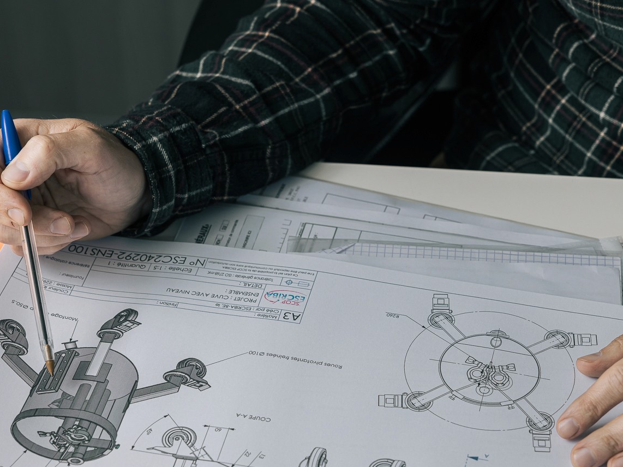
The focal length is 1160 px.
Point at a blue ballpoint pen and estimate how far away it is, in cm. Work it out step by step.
Pixel: (29, 247)
Edge pixels: (6, 111), (52, 373)
Apparent size = sqrt((52 - 6)^2 + (373 - 111)^2) = 266 px
Real size: about 13.3 cm
Distance from the camera = focal length * real size / apparent size = 1160 * 13.3 / 266 = 58.0 cm
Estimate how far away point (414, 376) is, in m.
0.57
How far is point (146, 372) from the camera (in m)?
0.57
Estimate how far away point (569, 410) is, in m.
0.56
